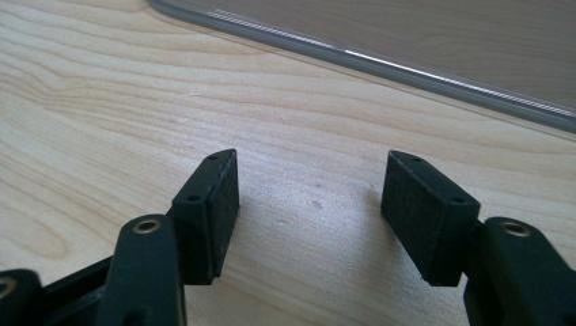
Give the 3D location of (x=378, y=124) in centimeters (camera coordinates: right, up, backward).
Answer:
(3.9, 1.6, -12.6)

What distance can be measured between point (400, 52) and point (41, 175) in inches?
6.55

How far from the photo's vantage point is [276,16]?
15.9 cm

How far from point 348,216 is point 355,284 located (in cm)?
2.3

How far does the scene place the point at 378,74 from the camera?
0.459 ft

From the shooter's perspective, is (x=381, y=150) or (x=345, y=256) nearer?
(x=345, y=256)

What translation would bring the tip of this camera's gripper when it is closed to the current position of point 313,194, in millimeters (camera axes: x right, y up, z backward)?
(1, -5, 2)

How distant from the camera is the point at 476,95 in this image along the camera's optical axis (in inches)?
5.22

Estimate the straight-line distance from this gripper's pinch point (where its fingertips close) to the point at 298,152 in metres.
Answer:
0.013

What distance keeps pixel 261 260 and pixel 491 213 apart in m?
0.084

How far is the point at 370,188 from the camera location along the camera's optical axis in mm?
111

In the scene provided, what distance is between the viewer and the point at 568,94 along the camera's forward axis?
0.436 feet

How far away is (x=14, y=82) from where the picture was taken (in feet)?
0.453

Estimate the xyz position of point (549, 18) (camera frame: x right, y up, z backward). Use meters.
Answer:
(0.143, 0.079, -0.160)

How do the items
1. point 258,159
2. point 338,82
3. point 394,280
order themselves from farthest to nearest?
point 338,82
point 258,159
point 394,280

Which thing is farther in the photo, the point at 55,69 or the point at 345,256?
the point at 55,69

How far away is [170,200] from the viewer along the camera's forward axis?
0.357ft

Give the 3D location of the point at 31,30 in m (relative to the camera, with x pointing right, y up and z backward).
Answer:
(-0.136, 0.070, -0.156)

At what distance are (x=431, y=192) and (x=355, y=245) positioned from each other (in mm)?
40

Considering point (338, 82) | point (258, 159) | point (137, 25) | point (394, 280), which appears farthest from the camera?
point (137, 25)

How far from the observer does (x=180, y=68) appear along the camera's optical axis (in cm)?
14.2

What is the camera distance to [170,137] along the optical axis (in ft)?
0.402

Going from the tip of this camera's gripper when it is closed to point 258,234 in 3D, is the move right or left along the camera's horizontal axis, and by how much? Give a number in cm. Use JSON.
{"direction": "left", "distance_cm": 1.9}

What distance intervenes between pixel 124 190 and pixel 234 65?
75 mm

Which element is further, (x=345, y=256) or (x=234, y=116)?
(x=234, y=116)

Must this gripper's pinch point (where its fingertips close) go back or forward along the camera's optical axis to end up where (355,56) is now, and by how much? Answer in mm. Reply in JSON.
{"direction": "forward", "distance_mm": 32}

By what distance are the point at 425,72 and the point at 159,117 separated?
0.124m
